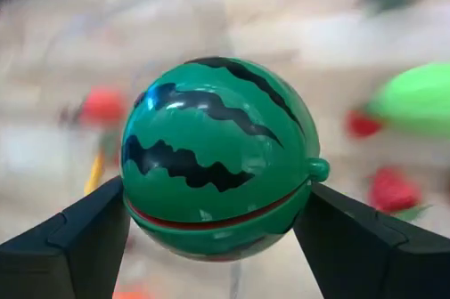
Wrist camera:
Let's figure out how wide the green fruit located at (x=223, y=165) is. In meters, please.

0.056

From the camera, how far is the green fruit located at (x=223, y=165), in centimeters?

7.2

